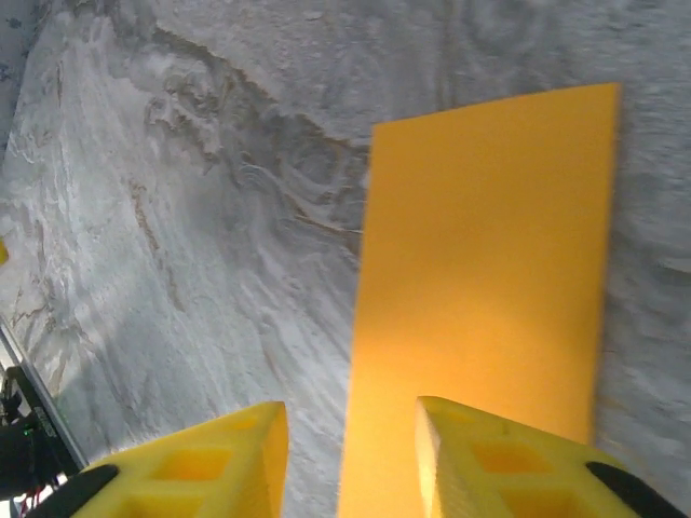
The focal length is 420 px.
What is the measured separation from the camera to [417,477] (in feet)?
0.565

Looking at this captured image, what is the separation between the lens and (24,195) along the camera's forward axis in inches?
18.20

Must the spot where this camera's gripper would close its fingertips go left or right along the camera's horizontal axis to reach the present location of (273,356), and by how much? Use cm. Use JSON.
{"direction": "left", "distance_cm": 4.0}

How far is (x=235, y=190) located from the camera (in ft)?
0.825

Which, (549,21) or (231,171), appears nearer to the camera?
(549,21)

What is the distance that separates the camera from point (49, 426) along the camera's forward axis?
1.234 feet

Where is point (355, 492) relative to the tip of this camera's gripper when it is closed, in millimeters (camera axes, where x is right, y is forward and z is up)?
(3, 96, -70)

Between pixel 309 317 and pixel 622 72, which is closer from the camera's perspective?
pixel 622 72

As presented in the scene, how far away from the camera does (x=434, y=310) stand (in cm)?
17.3

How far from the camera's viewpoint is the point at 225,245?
0.254 metres

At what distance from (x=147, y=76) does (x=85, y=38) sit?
136mm

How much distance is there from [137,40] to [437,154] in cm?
29.4

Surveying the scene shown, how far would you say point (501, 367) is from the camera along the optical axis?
0.511ft

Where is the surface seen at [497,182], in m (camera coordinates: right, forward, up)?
(0.058, 0.162, 0.029)

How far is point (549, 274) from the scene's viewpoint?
5.86 inches

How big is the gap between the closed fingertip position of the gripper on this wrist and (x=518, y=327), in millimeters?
87

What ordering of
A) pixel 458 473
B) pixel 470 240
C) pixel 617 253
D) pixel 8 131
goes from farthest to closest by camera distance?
pixel 8 131 > pixel 470 240 > pixel 617 253 > pixel 458 473

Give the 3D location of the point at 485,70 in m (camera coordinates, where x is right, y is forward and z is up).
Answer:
(0.055, 0.168, 0.076)

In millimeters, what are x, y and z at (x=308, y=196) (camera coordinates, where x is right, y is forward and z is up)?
(-20, 218, 32)

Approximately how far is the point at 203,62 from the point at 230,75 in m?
0.034

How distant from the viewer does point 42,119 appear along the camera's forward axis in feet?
1.463

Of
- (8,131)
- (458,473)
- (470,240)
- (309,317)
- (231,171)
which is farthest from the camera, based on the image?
(8,131)

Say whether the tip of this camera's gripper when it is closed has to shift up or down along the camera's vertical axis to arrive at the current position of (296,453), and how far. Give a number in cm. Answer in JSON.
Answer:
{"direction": "down", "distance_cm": 6.2}

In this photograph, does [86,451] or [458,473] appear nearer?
[458,473]

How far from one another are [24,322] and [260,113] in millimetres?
377

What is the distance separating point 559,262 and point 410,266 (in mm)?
58

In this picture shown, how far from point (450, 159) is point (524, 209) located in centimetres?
3.7
